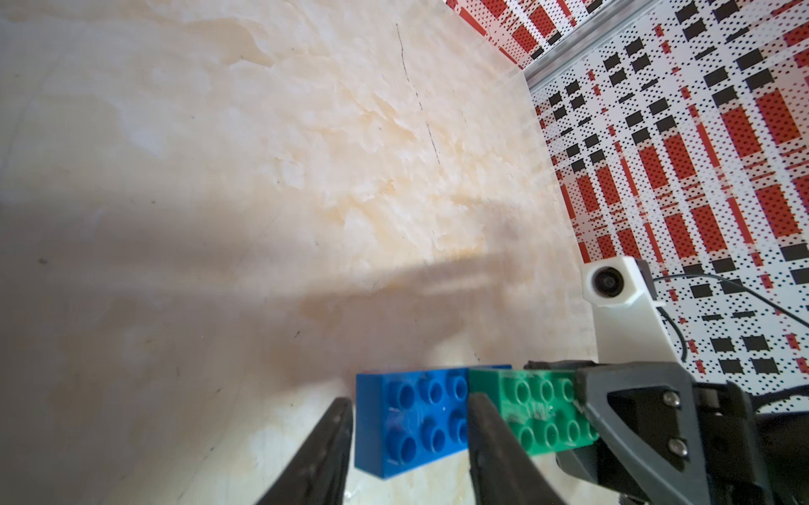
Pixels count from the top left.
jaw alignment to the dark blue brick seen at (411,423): 0.1 cm right, 1.7 cm down
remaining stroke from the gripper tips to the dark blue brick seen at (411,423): 0.6 cm
